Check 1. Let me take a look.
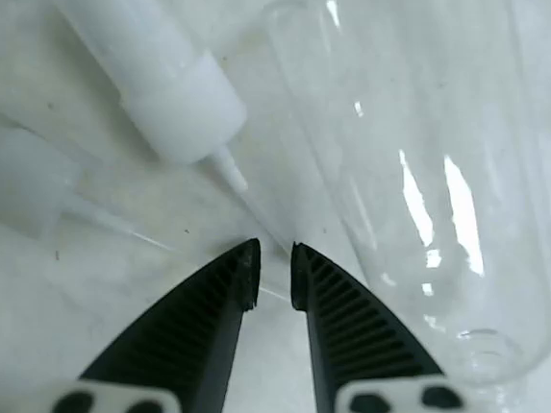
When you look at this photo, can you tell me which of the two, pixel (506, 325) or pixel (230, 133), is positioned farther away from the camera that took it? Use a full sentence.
Of pixel (506, 325) and pixel (230, 133), the more remote from the camera is pixel (506, 325).
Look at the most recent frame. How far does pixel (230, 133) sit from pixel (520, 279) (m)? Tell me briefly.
From pixel (520, 279) to pixel (230, 133) it is 0.107 m.
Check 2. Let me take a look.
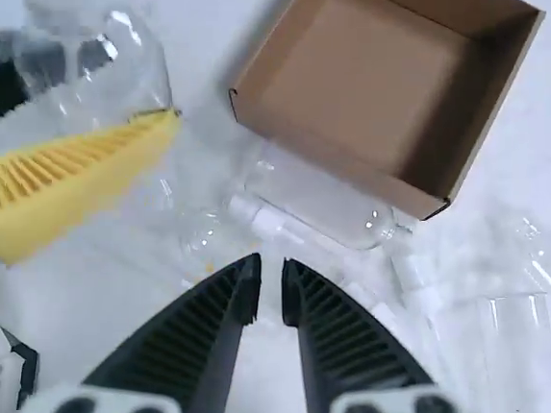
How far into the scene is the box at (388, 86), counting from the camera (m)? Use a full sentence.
Seen from the camera, the box at (388, 86) lies at a depth of 0.334 m.
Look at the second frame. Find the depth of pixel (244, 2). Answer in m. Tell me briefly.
The depth of pixel (244, 2) is 0.349 m.
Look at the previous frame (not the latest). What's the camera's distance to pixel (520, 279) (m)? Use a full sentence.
Seen from the camera, pixel (520, 279) lies at a depth of 0.143 m.
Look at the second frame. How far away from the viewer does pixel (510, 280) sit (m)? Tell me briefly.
The camera depth at pixel (510, 280) is 0.306 m.
